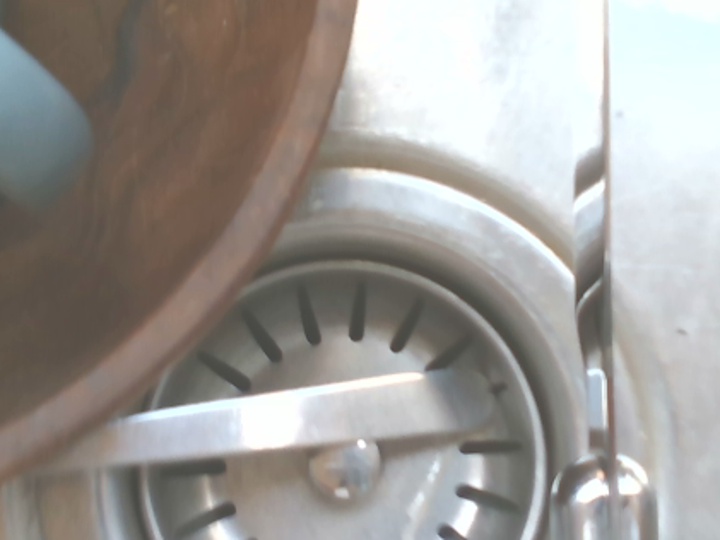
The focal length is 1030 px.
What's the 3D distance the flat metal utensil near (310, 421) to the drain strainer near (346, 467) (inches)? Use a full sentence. The 3D distance between the flat metal utensil near (310, 421) and the drain strainer near (346, 467) comes to 0.5 inches.
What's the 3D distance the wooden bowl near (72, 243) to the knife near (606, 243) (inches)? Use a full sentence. The 3D distance between the wooden bowl near (72, 243) and the knife near (606, 243) comes to 3.7 inches.
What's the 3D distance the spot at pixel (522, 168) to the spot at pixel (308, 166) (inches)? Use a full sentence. The 3D distance between the spot at pixel (522, 168) and the spot at pixel (308, 166) comes to 2.2 inches.
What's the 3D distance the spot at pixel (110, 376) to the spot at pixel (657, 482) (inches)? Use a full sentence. The 3D distance between the spot at pixel (110, 376) and the spot at pixel (657, 482) comes to 3.9 inches.
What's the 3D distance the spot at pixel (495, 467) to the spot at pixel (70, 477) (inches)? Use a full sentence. The 3D distance between the spot at pixel (495, 467) and the spot at pixel (70, 477) comes to 3.0 inches.
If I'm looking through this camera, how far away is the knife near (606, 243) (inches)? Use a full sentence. The range from the camera to the knife near (606, 243) is 7.4 inches.
